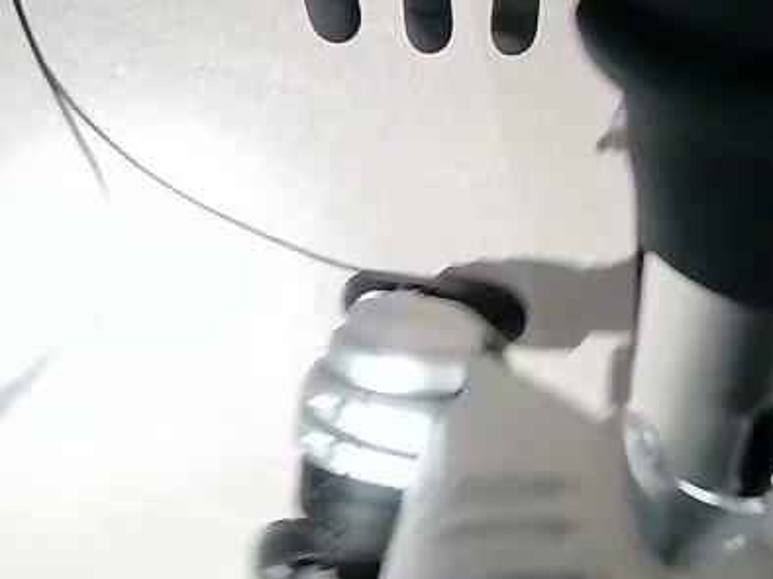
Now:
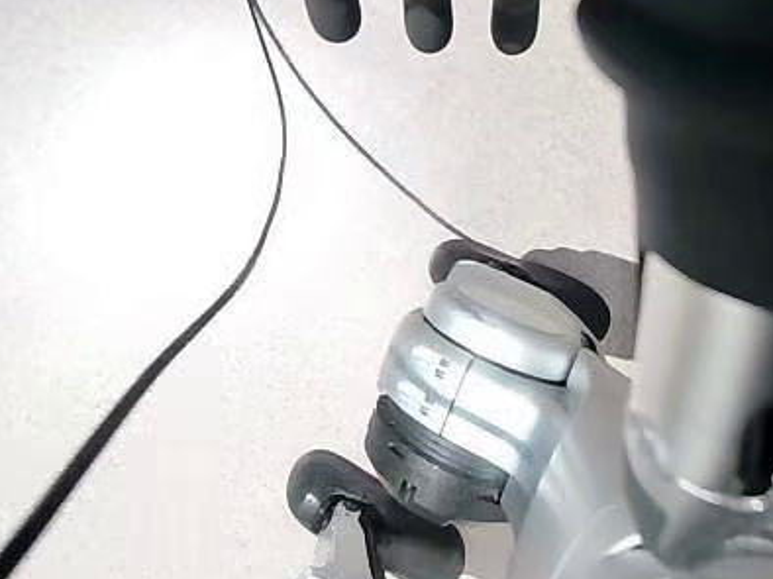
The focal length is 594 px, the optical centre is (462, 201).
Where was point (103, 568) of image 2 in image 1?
out of view
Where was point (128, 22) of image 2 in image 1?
out of view
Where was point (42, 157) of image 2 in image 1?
out of view
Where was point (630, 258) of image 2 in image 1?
[525, 262]
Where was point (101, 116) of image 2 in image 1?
out of view
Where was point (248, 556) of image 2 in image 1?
out of view
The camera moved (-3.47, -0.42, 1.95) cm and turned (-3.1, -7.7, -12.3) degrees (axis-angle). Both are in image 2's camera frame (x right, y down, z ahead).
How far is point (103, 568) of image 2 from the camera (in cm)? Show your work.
Same point in image 1: out of view, so can't triangulate
Depth by eye ≈ 65.0 cm
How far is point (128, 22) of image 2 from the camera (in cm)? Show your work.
Same point in image 1: out of view, so can't triangulate
Depth by eye ≈ 68.0 cm
